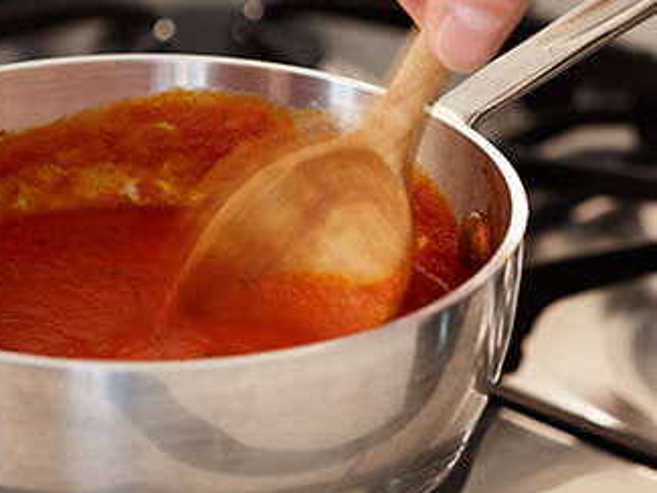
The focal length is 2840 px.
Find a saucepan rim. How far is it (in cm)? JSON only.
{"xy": [75, 362], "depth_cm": 62.0}
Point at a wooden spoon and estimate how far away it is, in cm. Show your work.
Position in the image: (314, 219)
Edges: (217, 316), (443, 69)
Size in the image = √((443 - 217)² + (316 - 69)²) = 335 px
True size ≈ 8.5 cm
Distance = focal length · true size / size in the image = 2840 · 8.5 / 335 = 72.1 cm
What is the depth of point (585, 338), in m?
0.812
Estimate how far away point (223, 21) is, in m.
1.009
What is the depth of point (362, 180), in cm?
71.5
